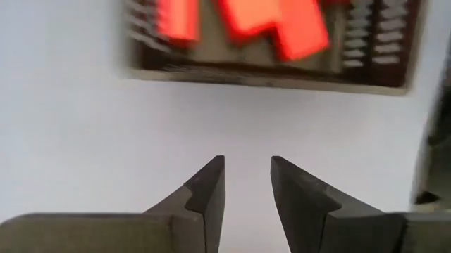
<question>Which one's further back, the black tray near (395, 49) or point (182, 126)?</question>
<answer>Point (182, 126)</answer>
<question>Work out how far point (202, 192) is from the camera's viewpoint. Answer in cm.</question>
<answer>Approximately 6.9 cm</answer>
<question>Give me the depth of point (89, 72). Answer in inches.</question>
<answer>Approximately 6.0 in</answer>
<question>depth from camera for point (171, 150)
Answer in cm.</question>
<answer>Approximately 16.9 cm</answer>
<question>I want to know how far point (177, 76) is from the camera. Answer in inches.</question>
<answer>Approximately 4.4 in</answer>
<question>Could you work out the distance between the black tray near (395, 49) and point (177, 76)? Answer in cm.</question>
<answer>Approximately 12.2 cm</answer>
